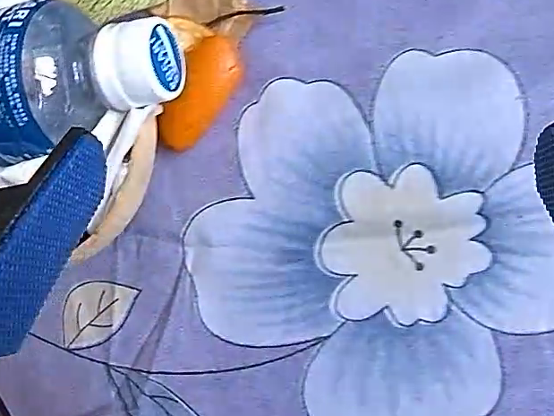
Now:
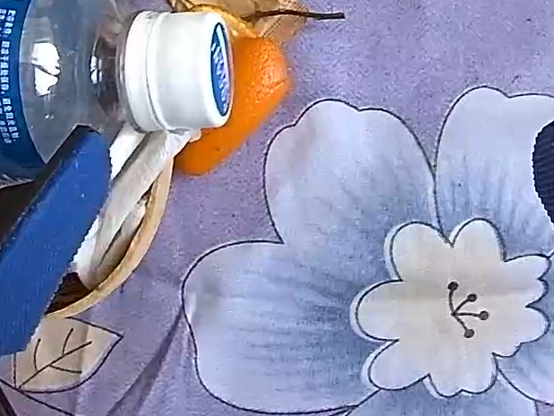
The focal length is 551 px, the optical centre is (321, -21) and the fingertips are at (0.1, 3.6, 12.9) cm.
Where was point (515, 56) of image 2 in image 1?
[438, 20]
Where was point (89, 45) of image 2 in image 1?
[73, 54]
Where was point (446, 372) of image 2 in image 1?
[403, 303]
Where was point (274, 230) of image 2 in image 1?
[247, 189]
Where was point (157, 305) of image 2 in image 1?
[164, 260]
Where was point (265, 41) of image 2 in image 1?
[220, 37]
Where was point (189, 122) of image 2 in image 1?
[145, 98]
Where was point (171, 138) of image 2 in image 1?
[137, 113]
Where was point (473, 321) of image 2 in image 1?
[422, 255]
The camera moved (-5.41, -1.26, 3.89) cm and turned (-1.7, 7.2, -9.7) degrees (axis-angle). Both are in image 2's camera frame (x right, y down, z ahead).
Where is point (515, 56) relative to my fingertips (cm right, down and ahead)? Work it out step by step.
Match in image 1: (438, 20)
Lens distortion: small
With the camera's turn undone = (438, 20) rotated by (1.7, -7.2, 9.7) degrees = (360, 16)
Shift in x = 360 - 515 = -155 px
Pixels from centre = 360 - 321 = 39 px
Depth = (focal length × move right - pixels from centre × move ahead) / shift = (551 × (-5.41) - 39 × 3.89) / (-155) = (-2980.91 - 151.71) / (-155) = -3132.62 / (-155) = 20.2 cm
Right of the camera ≈ 7.5 cm
Down from the camera ≈ 3.0 cm
From the fingertips = (right, down, depth) - fingertips = (7.5, 3.0, 20.2) - (0.1, 3.6, 12.9) = (7.4, -0.6, 7.3) cm
Would closing now pinch that exact spot? no
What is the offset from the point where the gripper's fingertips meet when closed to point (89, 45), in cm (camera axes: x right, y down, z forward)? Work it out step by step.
Match in image 1: (73, 54)
Lens distortion: too large to triangulate
Estimated depth ≈ 12.7 cm
Right of the camera ≈ -5.7 cm
Down from the camera ≈ 1.6 cm
From the fingertips = (right, down, depth) - fingertips = (-5.7, 1.6, 12.7) - (0.1, 3.6, 12.9) = (-5.8, -2.0, -0.2) cm
Would closing now pinch that exact spot? no
